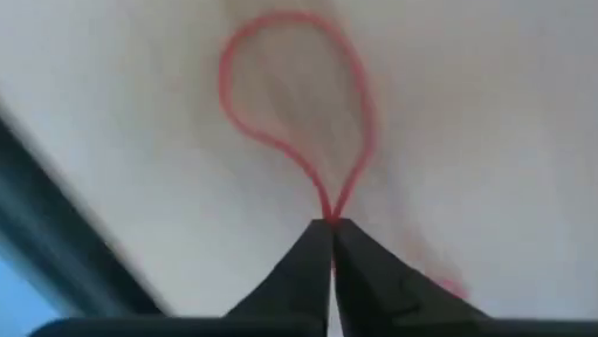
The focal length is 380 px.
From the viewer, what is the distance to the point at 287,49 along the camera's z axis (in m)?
0.09

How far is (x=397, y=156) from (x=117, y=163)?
78 mm

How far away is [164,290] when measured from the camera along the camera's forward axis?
0.12 meters

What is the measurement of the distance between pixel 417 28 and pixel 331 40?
0.02m

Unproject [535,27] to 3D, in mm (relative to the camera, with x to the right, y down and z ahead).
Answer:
(57, -34, 91)

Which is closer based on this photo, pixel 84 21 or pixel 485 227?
pixel 84 21

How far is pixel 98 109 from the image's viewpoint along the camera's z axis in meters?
0.10

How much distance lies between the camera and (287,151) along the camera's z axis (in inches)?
4.09

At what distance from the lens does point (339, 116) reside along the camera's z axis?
0.328 feet

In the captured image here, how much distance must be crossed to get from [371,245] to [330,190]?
0.091ft

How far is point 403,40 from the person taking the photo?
0.302 ft

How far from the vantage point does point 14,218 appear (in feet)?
0.36

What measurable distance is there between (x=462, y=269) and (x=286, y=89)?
8.2 centimetres

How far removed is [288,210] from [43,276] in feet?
0.27

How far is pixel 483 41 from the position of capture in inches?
3.64

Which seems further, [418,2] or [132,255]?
[132,255]

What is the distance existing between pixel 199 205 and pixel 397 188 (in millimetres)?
58

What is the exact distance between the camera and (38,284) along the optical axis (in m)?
0.12

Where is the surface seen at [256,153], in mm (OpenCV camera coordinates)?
(-12, -4, 104)

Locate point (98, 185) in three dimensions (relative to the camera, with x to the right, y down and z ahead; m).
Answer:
(-0.057, 0.005, 0.107)
